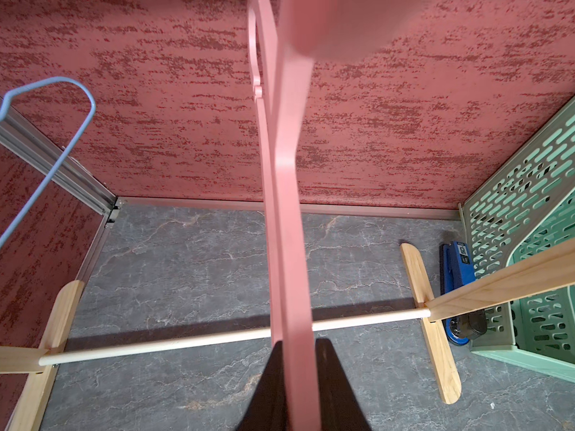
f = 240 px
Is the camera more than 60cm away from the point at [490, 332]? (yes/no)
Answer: no
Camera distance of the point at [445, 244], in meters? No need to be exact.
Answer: About 0.42m.
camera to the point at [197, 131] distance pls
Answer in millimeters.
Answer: Maybe 375mm.
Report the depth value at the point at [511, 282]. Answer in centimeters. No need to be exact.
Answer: It's about 21cm away.
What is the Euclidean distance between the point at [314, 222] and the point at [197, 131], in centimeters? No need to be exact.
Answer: Estimated: 25cm.
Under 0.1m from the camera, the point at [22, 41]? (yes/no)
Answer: no
